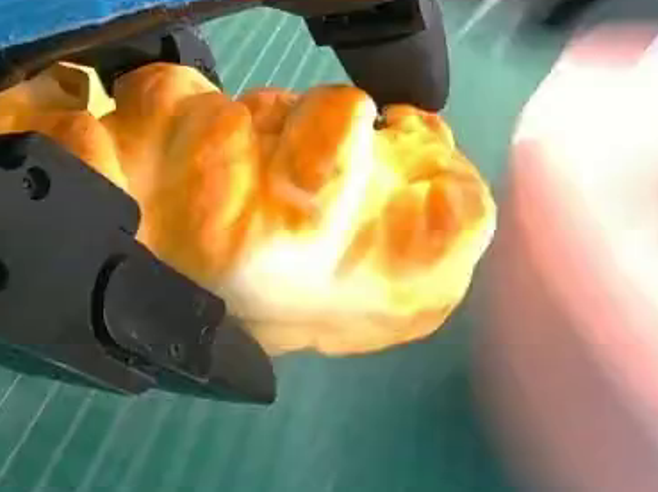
Now determine: the surface at (469, 389) or the surface at (339, 70), which is farther from the camera?
Options: the surface at (339, 70) | the surface at (469, 389)
Answer:
the surface at (339, 70)
If you stretched a string from the surface at (469, 389) straight to the surface at (27, 482), how long would it be?
Options: 15cm | 5cm | 9cm
Answer:
15cm
What's the distance to the surface at (485, 86) from the camera position?
Options: 41cm | 68cm
Answer:
41cm
Compare the depth of the surface at (27, 482) and the surface at (485, 70). Which is farther?
Options: the surface at (485, 70) | the surface at (27, 482)
Answer:
the surface at (485, 70)
Camera-to-surface at (409, 419) range?
Options: 107cm | 23cm | 11cm | 50cm
Answer:
23cm
